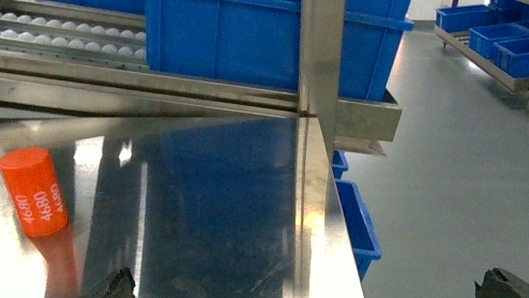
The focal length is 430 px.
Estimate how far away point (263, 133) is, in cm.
69.1
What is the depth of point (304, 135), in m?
0.685
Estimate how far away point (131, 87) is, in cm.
76.7
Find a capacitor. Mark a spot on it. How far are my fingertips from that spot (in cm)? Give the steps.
Where the fingertips would meet: at (302, 280), depth ≈ 10.1 cm
Capacitor: at (33, 192), depth ≈ 42.4 cm
Ahead = object depth - fingertip depth = 42.4 - 10.1 = 32.3 cm
Right of the fingertips ≈ -23.9 cm
Down from the fingertips ≈ -1.4 cm
Straight-line distance = √(ahead² + right² + down²) = √(32.3² + (-23.9)² + (-1.4)²) = 40.2 cm
